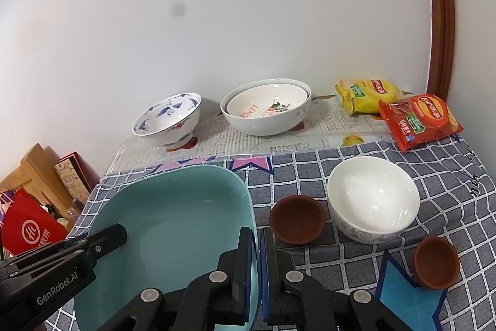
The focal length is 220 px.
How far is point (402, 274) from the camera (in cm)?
20.5
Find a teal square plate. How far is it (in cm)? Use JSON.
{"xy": [181, 217], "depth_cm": 15.7}
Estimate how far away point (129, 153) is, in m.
0.528
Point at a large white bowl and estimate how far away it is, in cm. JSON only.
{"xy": [260, 121], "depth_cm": 38.4}
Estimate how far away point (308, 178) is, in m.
0.344
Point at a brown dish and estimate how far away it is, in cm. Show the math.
Position in the image: (297, 218)
Edge pixels: (269, 219), (325, 219)
Size in the image = 325 − 269 = 56 px
Real size ≈ 7.1 cm
Distance from the camera = focal length × real size ÷ size in the image = 220 × 7.1 ÷ 56 = 27.9 cm
